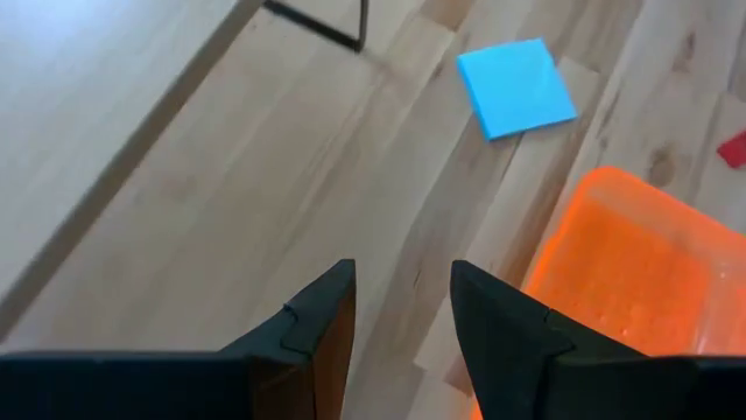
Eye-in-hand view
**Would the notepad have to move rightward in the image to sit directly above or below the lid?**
Yes.

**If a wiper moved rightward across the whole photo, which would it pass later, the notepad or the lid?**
The lid.

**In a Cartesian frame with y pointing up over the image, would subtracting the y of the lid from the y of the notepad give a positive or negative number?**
Positive.

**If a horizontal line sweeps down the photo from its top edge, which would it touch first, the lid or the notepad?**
The notepad.

